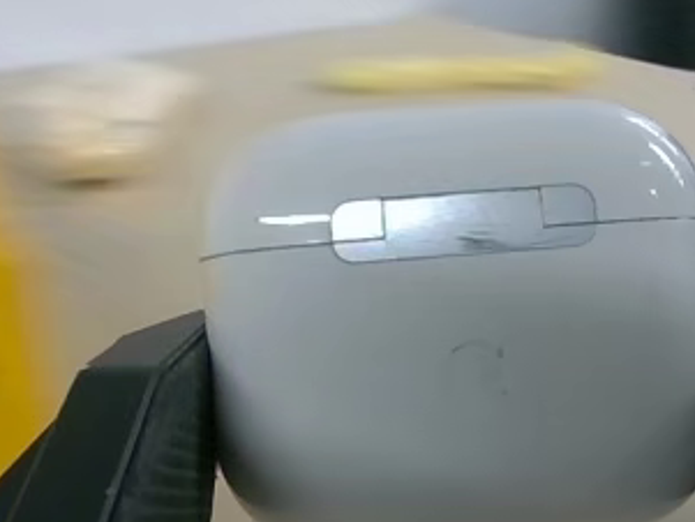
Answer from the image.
Input: Depth estimate for the spot at [573, 192], please. (Unit: millimeters) Tell me briefly.
Output: Looks like 87 millimetres.
Input: Need to know how much deeper the spot at [114, 123] is than the spot at [345, 130]. (Unit: millimeters) Tell me briefly.
Output: That's about 360 millimetres.
Input: Quick one: depth of the spot at [278, 516] in millimeters? Tell me briefly.
Output: Roughly 91 millimetres from the viewpoint.
